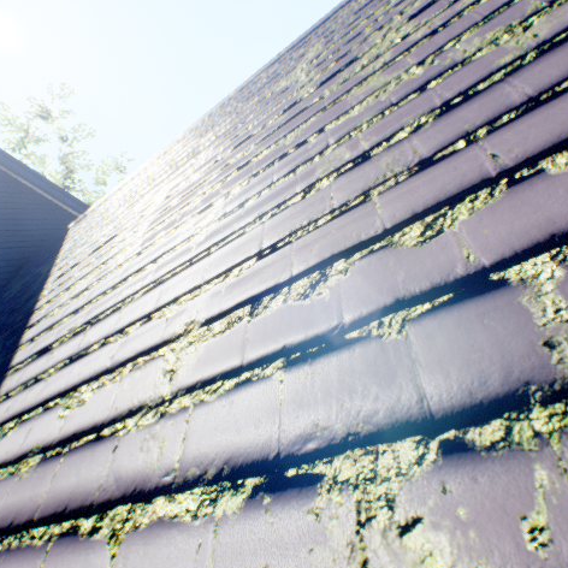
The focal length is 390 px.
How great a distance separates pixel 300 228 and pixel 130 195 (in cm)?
487

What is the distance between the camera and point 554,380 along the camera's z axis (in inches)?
31.6

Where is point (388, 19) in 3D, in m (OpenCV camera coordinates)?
(0.92, -2.34, 3.23)

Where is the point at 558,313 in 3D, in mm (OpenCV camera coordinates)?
(599, 59, 872)

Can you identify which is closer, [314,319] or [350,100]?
[314,319]

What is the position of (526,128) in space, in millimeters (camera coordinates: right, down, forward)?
(823, -536, 1295)

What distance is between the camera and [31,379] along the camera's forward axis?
290 cm

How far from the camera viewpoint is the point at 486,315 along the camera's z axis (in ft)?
3.19

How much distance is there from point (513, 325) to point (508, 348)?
60 mm

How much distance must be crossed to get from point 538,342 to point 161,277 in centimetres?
221

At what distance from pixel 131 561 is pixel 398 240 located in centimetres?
129

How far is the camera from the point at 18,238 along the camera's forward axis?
949 cm

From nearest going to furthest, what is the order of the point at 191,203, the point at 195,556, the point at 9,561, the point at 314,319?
the point at 195,556 → the point at 314,319 → the point at 9,561 → the point at 191,203

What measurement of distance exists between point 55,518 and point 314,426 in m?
1.21

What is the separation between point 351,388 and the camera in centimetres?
109

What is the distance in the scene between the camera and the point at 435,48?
2195 mm

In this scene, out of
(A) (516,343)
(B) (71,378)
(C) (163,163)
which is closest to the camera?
(A) (516,343)

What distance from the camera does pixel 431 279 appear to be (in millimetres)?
1146

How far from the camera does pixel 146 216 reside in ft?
13.6

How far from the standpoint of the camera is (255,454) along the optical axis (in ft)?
3.78

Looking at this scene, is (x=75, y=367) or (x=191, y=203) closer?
(x=75, y=367)

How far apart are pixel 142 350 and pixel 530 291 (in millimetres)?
1757

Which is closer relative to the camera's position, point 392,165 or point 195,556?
point 195,556
